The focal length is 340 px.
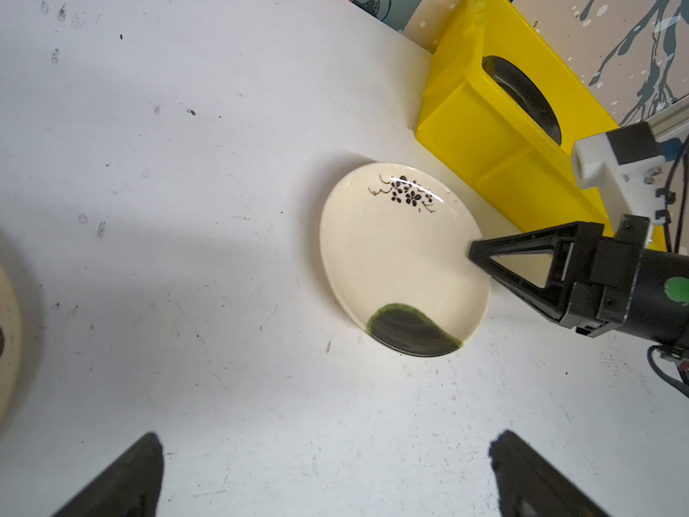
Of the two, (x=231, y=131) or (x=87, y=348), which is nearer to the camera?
(x=87, y=348)

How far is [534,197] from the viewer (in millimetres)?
411

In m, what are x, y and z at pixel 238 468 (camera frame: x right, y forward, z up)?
(-0.059, 0.184, -0.108)

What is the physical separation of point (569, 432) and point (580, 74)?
1.835 ft

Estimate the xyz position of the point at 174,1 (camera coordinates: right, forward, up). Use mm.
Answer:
(-143, 274, 202)

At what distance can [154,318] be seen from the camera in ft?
0.609

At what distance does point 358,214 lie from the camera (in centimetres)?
29.2

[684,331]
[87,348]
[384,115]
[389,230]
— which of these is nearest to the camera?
[87,348]

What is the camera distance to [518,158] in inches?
14.62

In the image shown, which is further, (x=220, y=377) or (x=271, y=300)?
(x=271, y=300)

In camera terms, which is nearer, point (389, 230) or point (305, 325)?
point (305, 325)

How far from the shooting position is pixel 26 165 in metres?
0.176

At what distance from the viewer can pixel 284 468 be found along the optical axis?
197 millimetres

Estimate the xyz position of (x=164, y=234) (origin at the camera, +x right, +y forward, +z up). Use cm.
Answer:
(-11.3, 20.5, 1.4)

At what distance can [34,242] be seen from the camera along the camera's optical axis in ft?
0.548

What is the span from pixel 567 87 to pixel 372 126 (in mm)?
351

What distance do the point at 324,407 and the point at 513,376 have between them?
0.716ft

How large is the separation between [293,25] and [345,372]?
1.087ft

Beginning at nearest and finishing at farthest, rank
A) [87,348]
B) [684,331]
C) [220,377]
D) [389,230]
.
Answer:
1. [87,348]
2. [220,377]
3. [684,331]
4. [389,230]

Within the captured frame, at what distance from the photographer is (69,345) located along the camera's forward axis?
16.1 centimetres

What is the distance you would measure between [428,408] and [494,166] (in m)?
0.263

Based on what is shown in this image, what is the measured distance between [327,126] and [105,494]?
0.308 m

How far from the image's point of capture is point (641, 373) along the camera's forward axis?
1.674 feet
